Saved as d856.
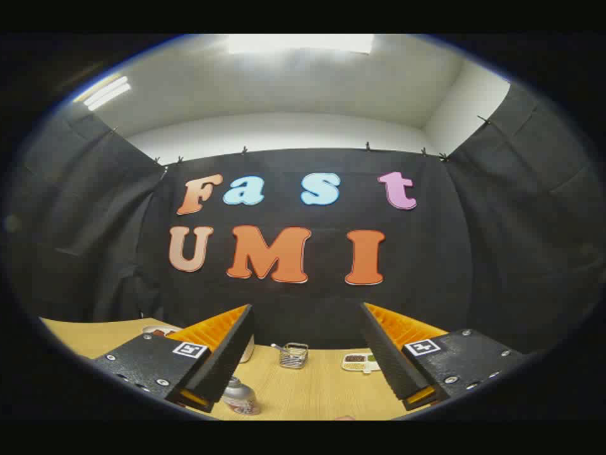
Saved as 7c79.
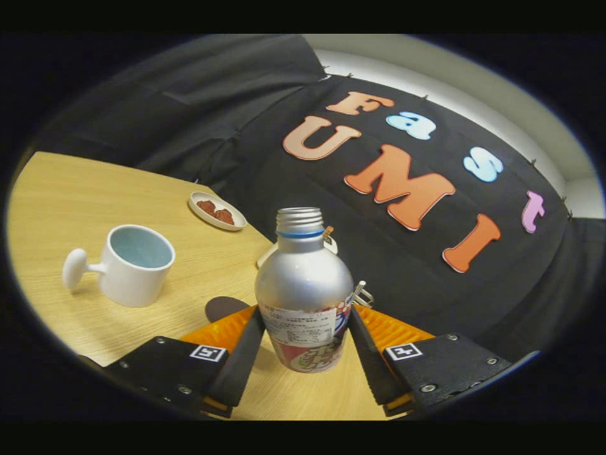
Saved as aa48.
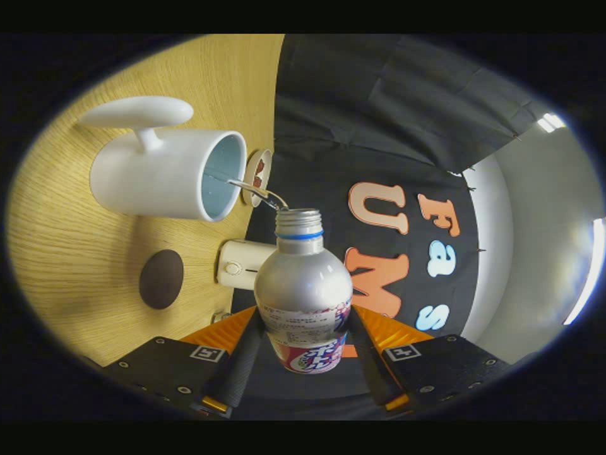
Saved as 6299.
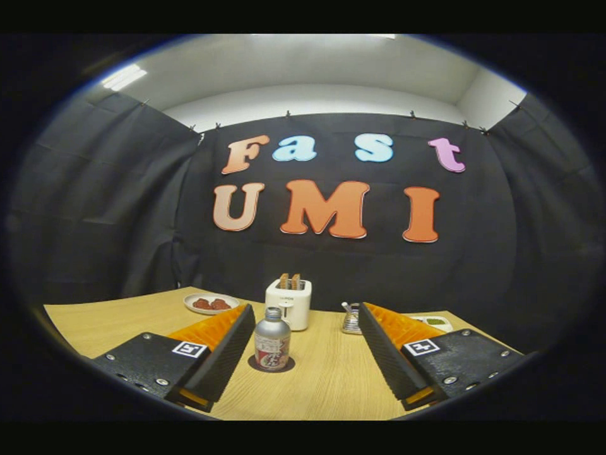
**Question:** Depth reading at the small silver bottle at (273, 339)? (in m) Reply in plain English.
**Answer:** About 0.310 m from the camera.

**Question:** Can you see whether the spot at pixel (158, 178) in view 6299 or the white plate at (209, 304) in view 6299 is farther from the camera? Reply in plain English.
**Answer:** That would be the spot at pixel (158, 178) in view 6299.

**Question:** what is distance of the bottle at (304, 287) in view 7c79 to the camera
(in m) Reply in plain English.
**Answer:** Around 0.105 m.

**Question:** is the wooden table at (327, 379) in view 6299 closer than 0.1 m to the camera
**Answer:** no

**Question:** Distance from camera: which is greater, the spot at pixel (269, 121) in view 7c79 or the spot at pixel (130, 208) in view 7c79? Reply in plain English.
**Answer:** It's the spot at pixel (269, 121) in view 7c79.

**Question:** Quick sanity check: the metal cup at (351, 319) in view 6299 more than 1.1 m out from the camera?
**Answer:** no

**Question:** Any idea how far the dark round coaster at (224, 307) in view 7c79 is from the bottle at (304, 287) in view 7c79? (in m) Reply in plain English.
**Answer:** Looks like 0.237 m.

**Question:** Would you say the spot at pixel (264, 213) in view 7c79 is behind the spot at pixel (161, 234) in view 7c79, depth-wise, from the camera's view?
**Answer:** yes

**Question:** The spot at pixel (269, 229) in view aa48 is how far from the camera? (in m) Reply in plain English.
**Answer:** It's about 0.598 m away.

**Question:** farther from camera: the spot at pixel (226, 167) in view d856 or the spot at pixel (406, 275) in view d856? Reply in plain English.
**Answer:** That would be the spot at pixel (226, 167) in view d856.

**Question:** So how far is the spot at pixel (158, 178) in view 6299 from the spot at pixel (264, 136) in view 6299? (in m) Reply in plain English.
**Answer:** Just about 0.619 m.

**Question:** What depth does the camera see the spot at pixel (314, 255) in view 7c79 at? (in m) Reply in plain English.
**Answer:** 0.115 m from the camera.

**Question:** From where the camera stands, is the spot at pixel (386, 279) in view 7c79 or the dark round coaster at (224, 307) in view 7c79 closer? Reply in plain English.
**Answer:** The dark round coaster at (224, 307) in view 7c79 is closer.

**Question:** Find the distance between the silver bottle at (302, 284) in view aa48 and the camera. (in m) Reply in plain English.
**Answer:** 0.104 m, roughly.

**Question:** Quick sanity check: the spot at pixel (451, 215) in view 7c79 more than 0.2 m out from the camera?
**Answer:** yes

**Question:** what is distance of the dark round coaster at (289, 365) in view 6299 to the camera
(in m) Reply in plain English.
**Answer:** Roughly 0.354 m.

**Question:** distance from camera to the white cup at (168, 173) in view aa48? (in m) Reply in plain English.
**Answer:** Approximately 0.080 m.

